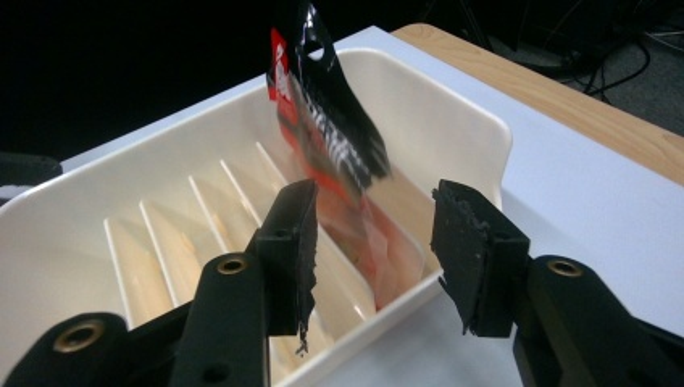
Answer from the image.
### how far away is the surface at x=607, y=108 from the camera in this shot
Roughly is fine.
About 13in

### Give me the direct distance from the surface at x=199, y=183 to the surface at x=45, y=173. Roughly is fine.
About 5in

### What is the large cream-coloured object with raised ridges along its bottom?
It is a plastic tray.

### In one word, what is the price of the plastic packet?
Unknown

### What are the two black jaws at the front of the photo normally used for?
They are normally used for gripping and picking up objects.

### Which would the camera see as farther away: the surface at x=465, y=353 or the surface at x=199, y=183?
The surface at x=199, y=183

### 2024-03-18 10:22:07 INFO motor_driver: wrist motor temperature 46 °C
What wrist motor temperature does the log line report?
The log line reports a wrist motor temperature of 46 °C.

### As seen in the photo, which lies farther from the camera: the tray at pixel x=121, y=184 or the surface at x=636, y=70?
The surface at x=636, y=70

